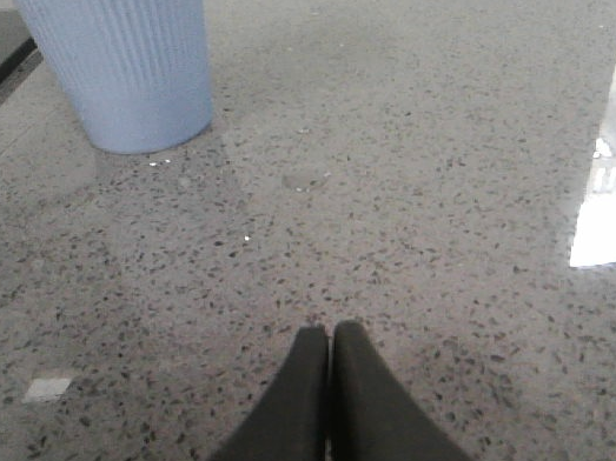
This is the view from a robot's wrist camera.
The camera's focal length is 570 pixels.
distance camera the grey speckled counter near (446, 176)
A: 0.157 m
B: 0.224 m
=> B
Which is nearer to us in this shot, the point at (71, 255) or the point at (306, 443)?
A: the point at (306, 443)
B: the point at (71, 255)
=> A
Does the gap between the lens and the point at (352, 233) exceed 0.1 m?
A: Yes
B: No
=> A
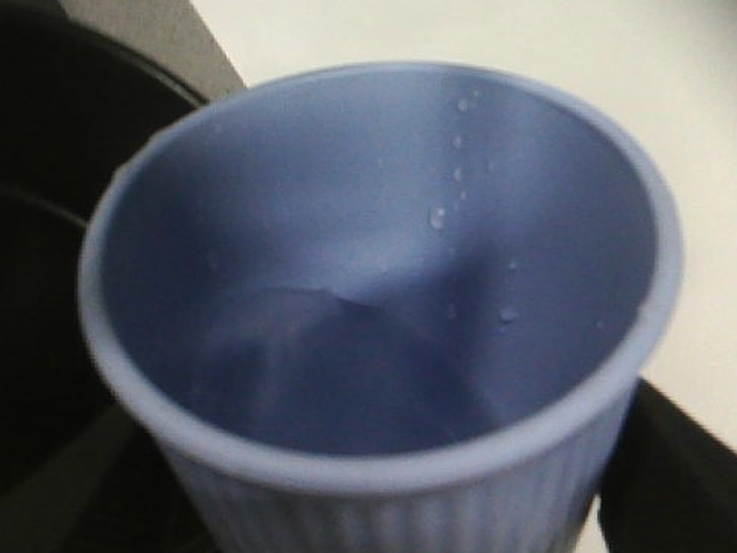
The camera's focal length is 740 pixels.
distance camera the pale-blue ribbed cup near (388, 277)
A: 0.320 m
B: 0.172 m
C: 0.594 m
D: 0.092 m
=> B
Which is nearer to us in this shot, the point at (120, 53) or the point at (584, 394)?
A: the point at (584, 394)
B: the point at (120, 53)
=> A
Does the gap between the lens and the point at (631, 210) exceed 0.08 m?
A: No
B: Yes
=> B
